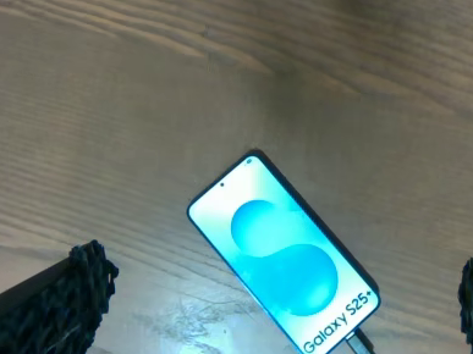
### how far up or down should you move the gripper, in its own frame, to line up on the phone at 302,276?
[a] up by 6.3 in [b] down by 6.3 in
[b] down by 6.3 in

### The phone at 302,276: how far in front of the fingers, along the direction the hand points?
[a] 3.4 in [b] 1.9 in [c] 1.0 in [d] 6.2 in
[d] 6.2 in

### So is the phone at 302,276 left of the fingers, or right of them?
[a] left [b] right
[b] right

